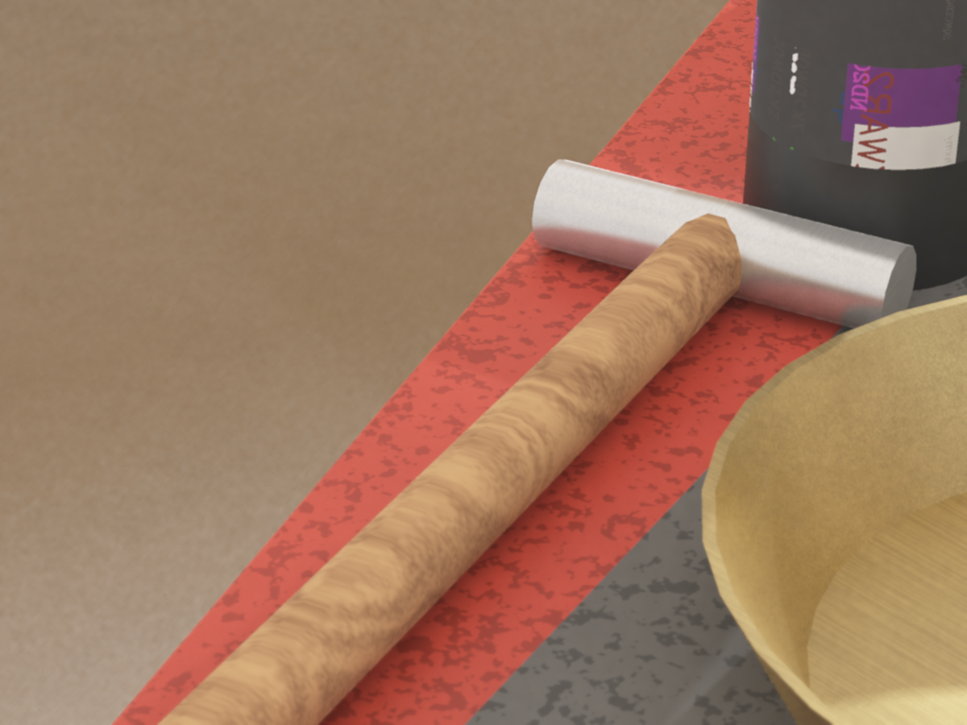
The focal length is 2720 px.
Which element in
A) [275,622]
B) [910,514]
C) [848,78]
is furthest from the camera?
[848,78]

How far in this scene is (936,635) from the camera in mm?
644

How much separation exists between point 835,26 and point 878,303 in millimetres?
78

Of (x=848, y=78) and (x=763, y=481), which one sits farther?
(x=848, y=78)

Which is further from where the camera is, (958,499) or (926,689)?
(958,499)

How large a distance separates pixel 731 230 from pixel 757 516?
0.158 metres

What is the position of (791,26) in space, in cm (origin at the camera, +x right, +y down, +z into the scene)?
(8.7, -9.5, 77.2)

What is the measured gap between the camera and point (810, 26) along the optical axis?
0.766 metres

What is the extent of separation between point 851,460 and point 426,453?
114 mm

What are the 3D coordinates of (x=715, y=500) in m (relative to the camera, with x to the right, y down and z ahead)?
(0.053, 0.031, 0.618)

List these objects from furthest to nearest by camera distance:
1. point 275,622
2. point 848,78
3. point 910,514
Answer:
point 848,78 → point 910,514 → point 275,622

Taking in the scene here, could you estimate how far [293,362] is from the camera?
2.632m

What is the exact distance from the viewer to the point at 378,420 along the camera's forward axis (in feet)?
2.403

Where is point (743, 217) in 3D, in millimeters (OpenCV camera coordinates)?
(74, -42, 780)

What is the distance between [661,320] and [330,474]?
10.1cm

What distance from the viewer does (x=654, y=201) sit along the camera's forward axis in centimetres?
79.0

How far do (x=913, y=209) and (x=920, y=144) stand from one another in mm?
21

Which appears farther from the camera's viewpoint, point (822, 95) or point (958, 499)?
point (822, 95)

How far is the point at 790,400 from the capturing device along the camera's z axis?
0.665 m

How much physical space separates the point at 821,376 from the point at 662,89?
26.4 centimetres

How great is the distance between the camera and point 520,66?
3.243 meters

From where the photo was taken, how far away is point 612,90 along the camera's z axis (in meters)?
3.188

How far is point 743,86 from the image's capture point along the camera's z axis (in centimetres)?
92.3
